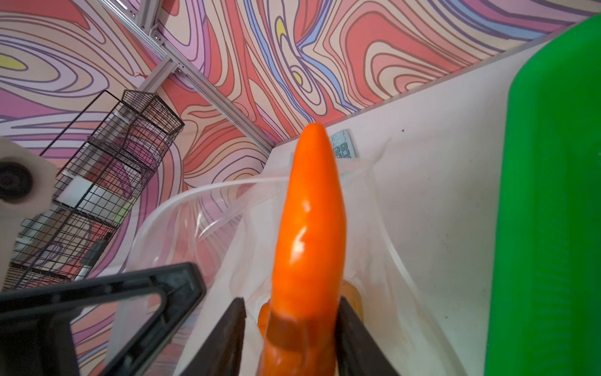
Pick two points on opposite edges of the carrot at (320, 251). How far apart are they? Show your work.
Actual span: about 2.3 cm
Opposite edges: (276, 248), (345, 254)
Span in pixels = sqrt((345 - 276)^2 + (254 - 248)^2) = 69 px
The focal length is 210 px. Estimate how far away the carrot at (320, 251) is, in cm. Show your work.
Distance = focal length * actual span / span in pixels = 210 * 2.3 / 69 = 7.0 cm
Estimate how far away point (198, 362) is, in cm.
6.1
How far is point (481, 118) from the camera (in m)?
0.289
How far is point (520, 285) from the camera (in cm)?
12.9
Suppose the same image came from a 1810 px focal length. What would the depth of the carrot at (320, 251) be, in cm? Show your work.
Distance = focal length * actual span / span in pixels = 1810 * 2.3 / 69 = 60.3 cm
